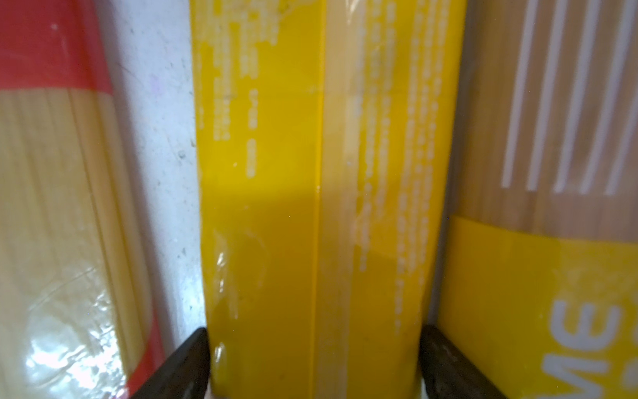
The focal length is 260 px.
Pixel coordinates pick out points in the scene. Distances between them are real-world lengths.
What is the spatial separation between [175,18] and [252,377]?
0.387 ft

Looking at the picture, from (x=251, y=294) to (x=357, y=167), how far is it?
4.5 centimetres

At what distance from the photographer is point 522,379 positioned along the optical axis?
0.076m

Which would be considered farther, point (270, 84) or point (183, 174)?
point (183, 174)

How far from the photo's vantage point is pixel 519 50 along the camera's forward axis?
0.070m

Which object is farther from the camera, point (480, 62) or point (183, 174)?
point (183, 174)

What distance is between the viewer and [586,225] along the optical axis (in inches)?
2.62

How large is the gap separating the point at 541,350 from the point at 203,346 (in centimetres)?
10.0

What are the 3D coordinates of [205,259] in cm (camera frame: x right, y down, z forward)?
(-3.4, 1.7, 7.8)

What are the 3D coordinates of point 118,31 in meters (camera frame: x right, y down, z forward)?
(-0.075, -0.059, 0.094)

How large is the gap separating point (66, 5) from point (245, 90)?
0.237 feet

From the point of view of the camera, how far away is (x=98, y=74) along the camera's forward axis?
0.089 meters

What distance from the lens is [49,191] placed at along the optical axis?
0.083 metres

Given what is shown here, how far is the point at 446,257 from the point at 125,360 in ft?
0.399

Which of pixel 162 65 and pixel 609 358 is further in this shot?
pixel 162 65

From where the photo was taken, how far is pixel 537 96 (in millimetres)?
68

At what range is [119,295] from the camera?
3.66 inches

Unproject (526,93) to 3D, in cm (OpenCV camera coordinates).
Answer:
(5.5, -2.6, 6.9)

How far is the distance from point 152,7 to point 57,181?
0.066 metres

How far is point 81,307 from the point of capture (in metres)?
0.089

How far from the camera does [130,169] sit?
10.1cm
